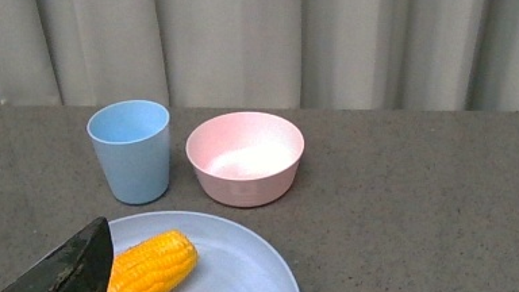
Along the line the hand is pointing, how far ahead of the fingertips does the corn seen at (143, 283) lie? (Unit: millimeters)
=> roughly 203 millimeters
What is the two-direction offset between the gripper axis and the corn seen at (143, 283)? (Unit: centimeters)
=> left 10.9 centimeters and down 24.0 centimeters
